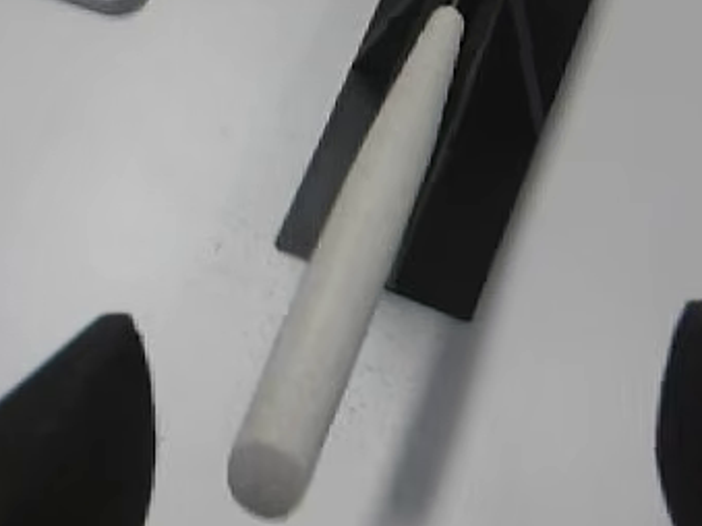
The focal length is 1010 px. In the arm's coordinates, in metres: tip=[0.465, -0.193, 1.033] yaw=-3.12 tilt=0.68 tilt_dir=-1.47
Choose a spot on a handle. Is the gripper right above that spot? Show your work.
Handle: at (293, 406)
Going straight down, the gripper lands at: (448, 419)
Offset right in the image ≈ -0.031 m
Offset up in the image ≈ 0.001 m
Image right, in the arm's axes = (cos(yaw), sin(yaw)) = (cos(-3.12), sin(-3.12)) = (-1.000, -0.022)
Image up, in the arm's axes = (-sin(yaw), cos(yaw)) = (0.022, -1.000)
Move = offset right · image right + offset up · image up = -0.031 · (-1.000, -0.022) + 0.001 · (0.022, -1.000) = (0.031, 0.000) m
New position = tip + move = (0.465, -0.193) + (0.031, 0.000) = (0.496, -0.193) m
Length of the move = √(0.031² + 0.000²) = 0.031 m
Lined up (within 0.02 m)? 0.031 ≥ 0.02, so no
